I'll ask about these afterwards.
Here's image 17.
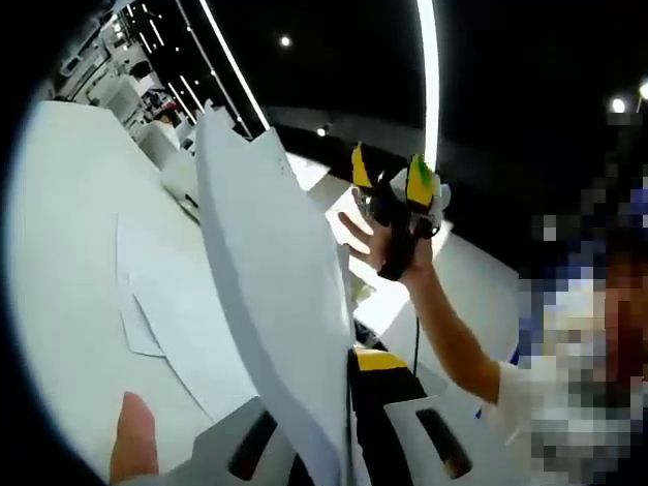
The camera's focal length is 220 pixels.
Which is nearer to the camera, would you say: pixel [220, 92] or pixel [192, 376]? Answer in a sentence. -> Checking pixel [220, 92] against pixel [192, 376], the one with less depth is pixel [192, 376].
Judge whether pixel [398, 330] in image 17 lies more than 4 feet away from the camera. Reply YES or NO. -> YES.
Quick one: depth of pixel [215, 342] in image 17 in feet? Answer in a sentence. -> Pixel [215, 342] in image 17 is at a depth of 0.6 feet.
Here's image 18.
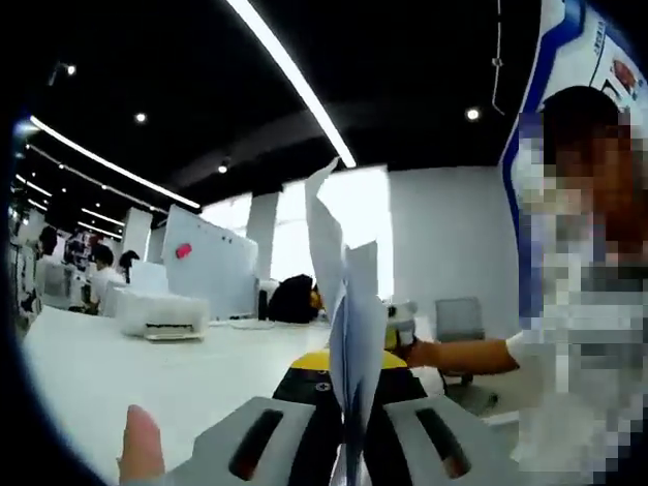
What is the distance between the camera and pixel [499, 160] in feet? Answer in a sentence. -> From where the picture was taken, pixel [499, 160] is about 7.1 feet away.
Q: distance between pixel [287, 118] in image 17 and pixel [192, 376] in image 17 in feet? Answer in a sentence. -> Pixel [287, 118] in image 17 and pixel [192, 376] in image 17 sit about 13.9 feet from each other.
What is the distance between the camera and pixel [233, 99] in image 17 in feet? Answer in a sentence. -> Relative to the camera, pixel [233, 99] in image 17 sits at a depth of 13.0 feet.
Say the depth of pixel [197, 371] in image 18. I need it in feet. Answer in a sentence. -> The depth of pixel [197, 371] in image 18 is 1.3 feet.
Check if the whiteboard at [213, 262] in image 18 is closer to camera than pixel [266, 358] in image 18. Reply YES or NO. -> NO.
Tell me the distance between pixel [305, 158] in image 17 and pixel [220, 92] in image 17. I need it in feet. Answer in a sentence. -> From pixel [305, 158] in image 17 to pixel [220, 92] in image 17 it is 9.3 feet.
